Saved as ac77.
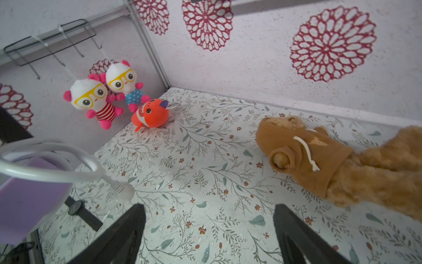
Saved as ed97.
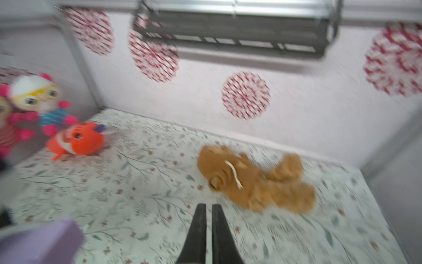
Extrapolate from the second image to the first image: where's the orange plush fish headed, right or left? right
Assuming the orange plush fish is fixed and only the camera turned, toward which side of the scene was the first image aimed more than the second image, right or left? left
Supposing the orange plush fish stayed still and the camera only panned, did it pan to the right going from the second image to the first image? no
